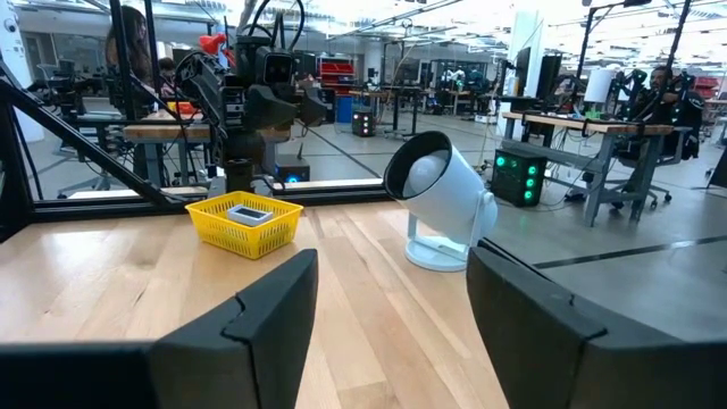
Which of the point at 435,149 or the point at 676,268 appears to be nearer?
the point at 435,149

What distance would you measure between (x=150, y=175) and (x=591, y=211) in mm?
3251

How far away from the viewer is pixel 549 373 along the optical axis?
0.223 feet

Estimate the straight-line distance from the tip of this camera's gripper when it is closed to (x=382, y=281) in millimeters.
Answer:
394

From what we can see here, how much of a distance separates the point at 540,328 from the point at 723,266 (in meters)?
3.394

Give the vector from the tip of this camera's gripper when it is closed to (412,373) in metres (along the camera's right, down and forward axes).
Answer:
(0.036, 0.139, 0.229)

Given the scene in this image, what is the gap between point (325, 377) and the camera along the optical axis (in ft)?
1.075

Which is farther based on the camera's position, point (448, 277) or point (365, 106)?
point (365, 106)

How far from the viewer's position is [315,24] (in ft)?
16.554

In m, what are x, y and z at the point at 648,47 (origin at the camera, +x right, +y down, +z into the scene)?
(2.740, -1.486, 3.496)

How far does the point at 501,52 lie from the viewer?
538.0 centimetres

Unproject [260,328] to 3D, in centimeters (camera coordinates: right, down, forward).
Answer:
(-1.7, 2.2, 6.3)

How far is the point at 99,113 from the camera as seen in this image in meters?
1.878

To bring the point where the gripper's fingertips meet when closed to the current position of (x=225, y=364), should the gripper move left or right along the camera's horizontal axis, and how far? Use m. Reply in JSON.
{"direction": "left", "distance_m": 0.029}

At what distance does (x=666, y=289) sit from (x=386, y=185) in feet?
8.081

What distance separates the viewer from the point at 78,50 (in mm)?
4137

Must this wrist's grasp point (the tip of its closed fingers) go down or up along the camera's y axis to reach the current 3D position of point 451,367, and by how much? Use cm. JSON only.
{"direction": "down", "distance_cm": 13.7}

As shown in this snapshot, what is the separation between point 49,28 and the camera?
4020mm

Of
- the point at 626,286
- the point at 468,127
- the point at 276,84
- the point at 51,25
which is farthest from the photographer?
the point at 468,127

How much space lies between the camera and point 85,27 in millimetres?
4077

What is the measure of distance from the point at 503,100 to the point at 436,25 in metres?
2.015

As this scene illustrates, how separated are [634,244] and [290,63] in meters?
3.128

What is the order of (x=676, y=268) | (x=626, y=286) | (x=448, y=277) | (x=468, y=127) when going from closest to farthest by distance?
(x=448, y=277), (x=626, y=286), (x=676, y=268), (x=468, y=127)

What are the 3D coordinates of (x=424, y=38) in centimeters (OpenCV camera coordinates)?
(89.5, -236.8, 529.3)

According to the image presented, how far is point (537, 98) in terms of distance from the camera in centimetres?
372.9

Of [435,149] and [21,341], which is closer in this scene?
[21,341]

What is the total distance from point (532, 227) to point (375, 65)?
3.540 m
